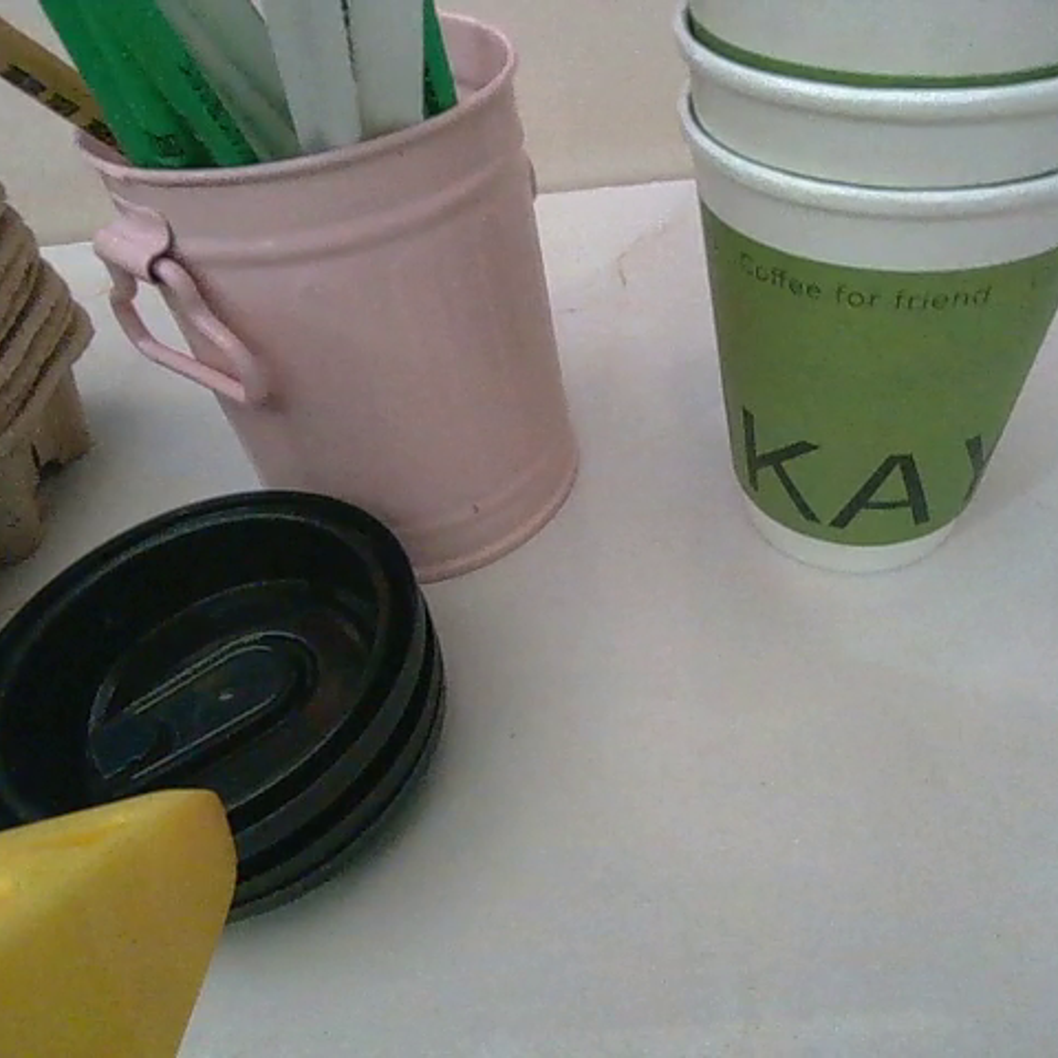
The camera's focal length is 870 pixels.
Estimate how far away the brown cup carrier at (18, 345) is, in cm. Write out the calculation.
Actual span ≈ 9.6 cm
Opposite edges: (18, 217), (18, 558)
Apparent span = 558 − 217 = 341 px
Distance from the camera = focal length × actual span / apparent span = 870 × 9.6 / 341 = 24.5 cm
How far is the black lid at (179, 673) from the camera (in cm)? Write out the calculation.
Actual span ≈ 9.3 cm
Opposite edges: (11, 621), (431, 752)
Apparent span = √((431 − 11)² + (752 − 621)²) = 440 px
Distance from the camera = focal length × actual span / apparent span = 870 × 9.3 / 440 = 18.4 cm
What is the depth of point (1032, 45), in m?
0.13
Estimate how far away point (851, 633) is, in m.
0.21
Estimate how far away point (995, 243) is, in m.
0.15
